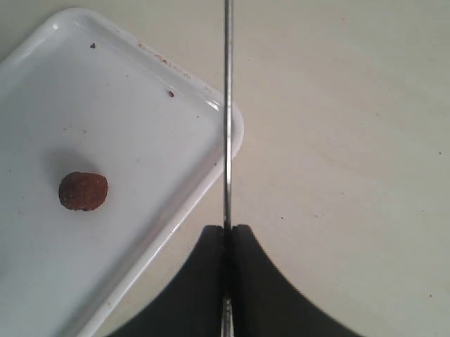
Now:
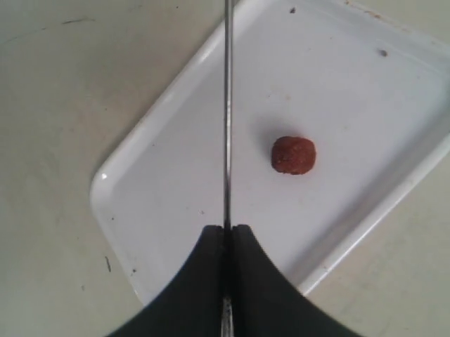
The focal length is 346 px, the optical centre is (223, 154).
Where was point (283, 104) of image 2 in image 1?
[79, 137]
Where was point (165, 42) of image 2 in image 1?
out of view
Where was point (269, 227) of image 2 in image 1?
[58, 268]
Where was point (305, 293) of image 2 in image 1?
[90, 334]
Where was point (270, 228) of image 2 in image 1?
[59, 270]
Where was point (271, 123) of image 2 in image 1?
[66, 157]
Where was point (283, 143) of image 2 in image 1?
[71, 179]
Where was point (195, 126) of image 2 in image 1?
out of view
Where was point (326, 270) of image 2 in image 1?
[111, 306]
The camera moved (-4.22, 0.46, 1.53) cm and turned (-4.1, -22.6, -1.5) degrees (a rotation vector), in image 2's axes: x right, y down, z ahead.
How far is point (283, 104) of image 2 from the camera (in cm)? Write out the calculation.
In image 1: (79, 137)
Lens distortion: small
Corrected for the turn = (79, 137) rotated by (4.1, 22.6, 1.5) degrees = (223, 112)
Shift in x = 223 - 283 = -60 px
Pixels from centre = 223 - 223 = 0 px
Depth = (focal length · move right - pixels from centre · move ahead) / shift = (346 · (-4.22) - 0 · 1.53) / (-60) = (-1460.12 - 0) / (-60) = -1460.12 / (-60) = 24.3 cm
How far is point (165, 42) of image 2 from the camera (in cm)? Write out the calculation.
In image 1: out of view, so can't triangulate
Estimated depth ≈ 33.1 cm
